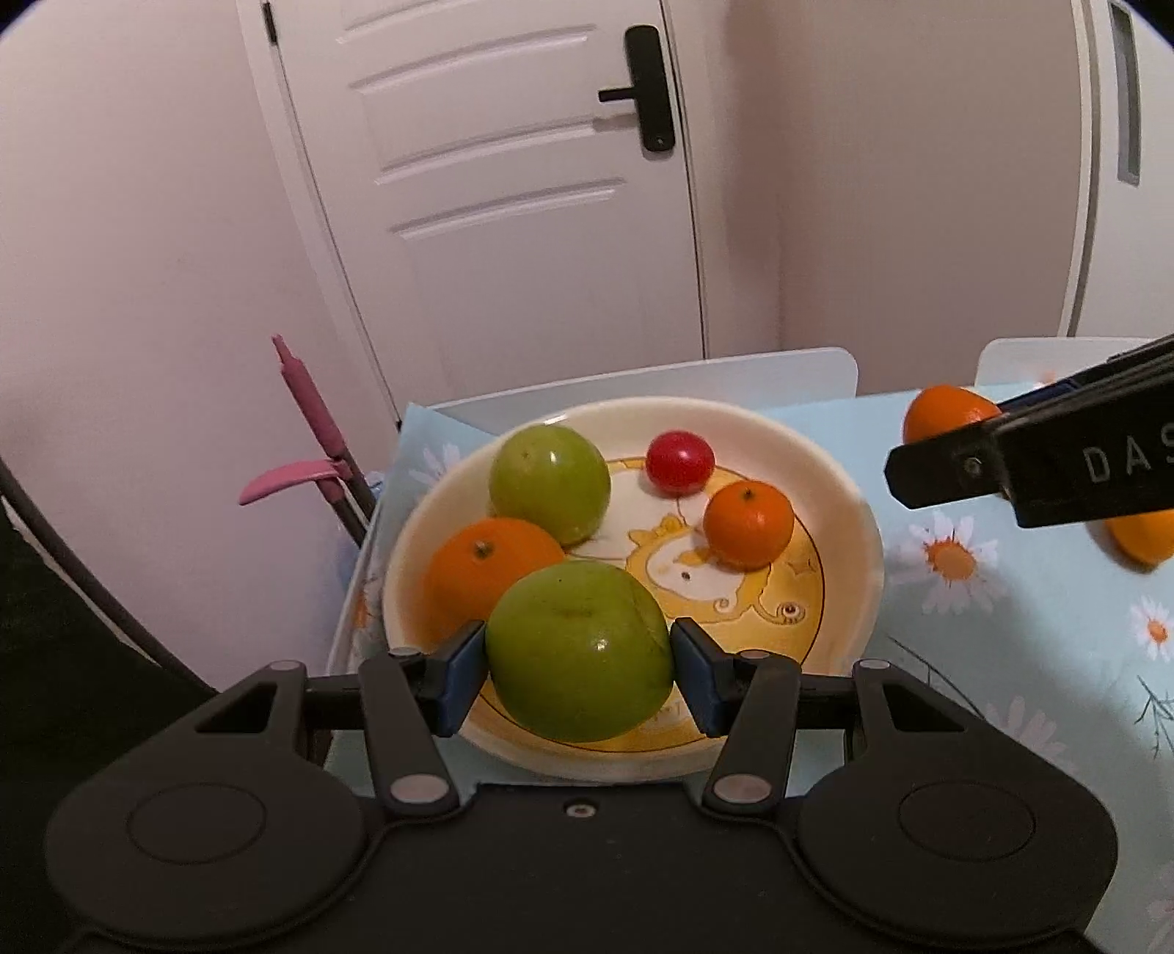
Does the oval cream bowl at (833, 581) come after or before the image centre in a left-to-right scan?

after

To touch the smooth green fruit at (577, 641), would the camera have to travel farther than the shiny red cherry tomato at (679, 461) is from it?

no

